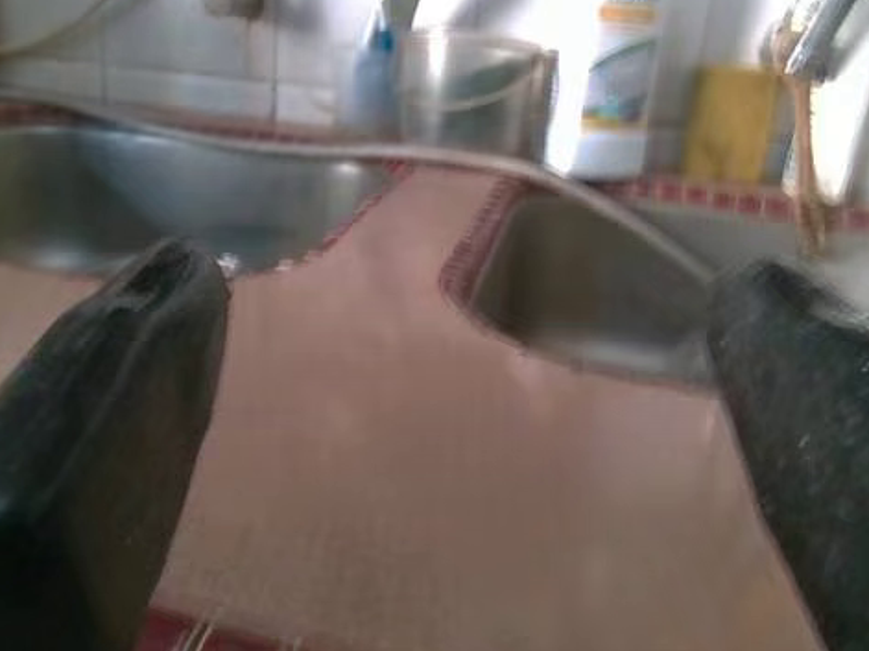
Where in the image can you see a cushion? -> I can't spot any cushion.
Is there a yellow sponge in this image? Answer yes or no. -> yes
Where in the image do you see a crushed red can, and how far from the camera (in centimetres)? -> This photo doesn't show any crushed red can.
